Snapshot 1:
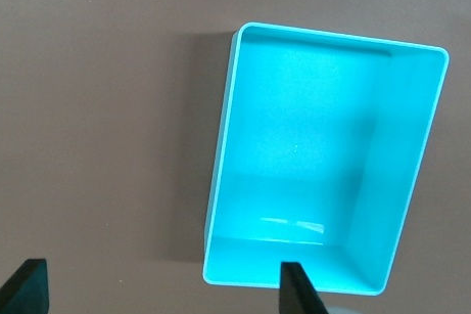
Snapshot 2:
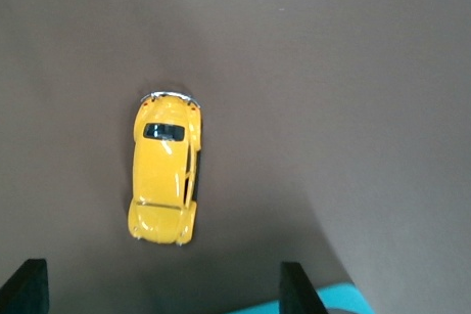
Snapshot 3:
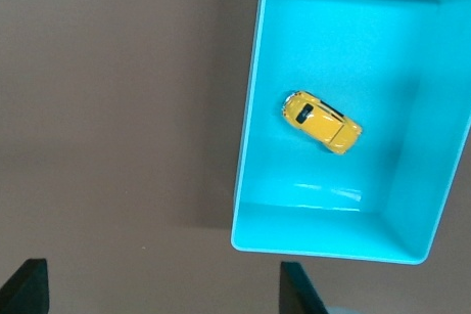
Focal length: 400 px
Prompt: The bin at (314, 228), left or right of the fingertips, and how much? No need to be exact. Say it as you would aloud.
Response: One hundred seventy millimetres right

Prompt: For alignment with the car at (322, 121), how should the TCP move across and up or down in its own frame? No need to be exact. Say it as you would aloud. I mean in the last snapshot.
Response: One hundred seventy-three millimetres right; twenty-eight millimetres up

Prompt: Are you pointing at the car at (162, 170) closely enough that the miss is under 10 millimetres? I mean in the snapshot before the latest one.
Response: No

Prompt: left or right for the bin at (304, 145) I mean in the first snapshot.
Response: Right

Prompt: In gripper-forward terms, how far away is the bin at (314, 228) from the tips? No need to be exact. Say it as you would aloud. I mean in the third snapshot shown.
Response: Three hundred thirty-four millimetres

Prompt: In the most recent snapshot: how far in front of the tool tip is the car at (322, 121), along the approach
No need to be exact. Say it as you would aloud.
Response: Three hundred twenty-seven millimetres

